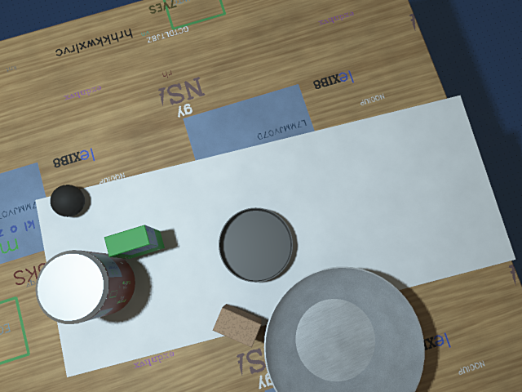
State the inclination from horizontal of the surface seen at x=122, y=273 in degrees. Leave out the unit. 90
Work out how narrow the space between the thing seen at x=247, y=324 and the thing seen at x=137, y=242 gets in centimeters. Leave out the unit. 10
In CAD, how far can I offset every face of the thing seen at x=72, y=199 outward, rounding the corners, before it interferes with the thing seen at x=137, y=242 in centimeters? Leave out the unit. 6
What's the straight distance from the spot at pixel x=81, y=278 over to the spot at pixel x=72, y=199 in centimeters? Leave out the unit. 13
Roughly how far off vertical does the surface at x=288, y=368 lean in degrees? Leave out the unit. 35
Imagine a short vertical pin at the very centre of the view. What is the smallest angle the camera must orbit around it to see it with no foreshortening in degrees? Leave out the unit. 81
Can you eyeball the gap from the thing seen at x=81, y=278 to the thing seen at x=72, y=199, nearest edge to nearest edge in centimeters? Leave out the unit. 5
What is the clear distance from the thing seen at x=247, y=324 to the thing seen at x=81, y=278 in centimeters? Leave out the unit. 11
